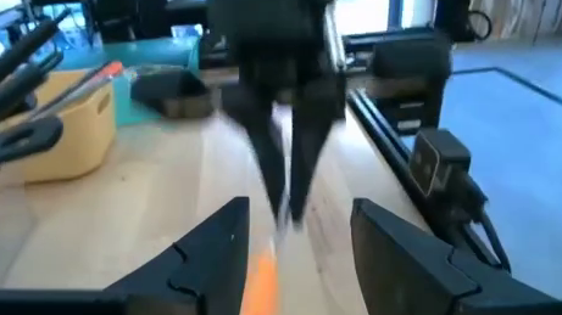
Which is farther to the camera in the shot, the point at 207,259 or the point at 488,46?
the point at 488,46

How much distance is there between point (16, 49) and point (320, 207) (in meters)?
0.295

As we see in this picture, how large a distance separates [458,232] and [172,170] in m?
0.282

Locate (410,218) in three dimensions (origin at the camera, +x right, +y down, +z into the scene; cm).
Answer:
(10.8, 5.1, 33.8)

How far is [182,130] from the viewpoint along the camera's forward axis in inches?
19.91

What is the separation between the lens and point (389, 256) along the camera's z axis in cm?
8.1

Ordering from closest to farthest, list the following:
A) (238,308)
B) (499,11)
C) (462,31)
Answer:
(238,308)
(462,31)
(499,11)

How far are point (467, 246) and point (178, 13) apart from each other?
2.962 feet

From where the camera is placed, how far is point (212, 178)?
0.404 m

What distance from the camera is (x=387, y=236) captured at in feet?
0.271

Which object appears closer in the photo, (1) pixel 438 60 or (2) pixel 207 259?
(2) pixel 207 259

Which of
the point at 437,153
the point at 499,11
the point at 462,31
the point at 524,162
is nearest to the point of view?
the point at 437,153

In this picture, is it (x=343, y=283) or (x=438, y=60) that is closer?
(x=343, y=283)

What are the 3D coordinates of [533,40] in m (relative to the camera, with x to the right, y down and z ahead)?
(2.223, -1.034, 3.538)

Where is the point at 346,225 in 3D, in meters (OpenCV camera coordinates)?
(0.054, 0.057, 0.334)

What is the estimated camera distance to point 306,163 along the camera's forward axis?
0.249 m

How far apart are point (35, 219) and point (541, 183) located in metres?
1.974

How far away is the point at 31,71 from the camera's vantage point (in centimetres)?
25.0

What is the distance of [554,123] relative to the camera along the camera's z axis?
223.6 cm

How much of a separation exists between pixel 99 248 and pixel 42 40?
0.606ft

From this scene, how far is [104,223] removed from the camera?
350 mm

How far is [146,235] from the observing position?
0.335 m

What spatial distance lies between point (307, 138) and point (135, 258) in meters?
0.173
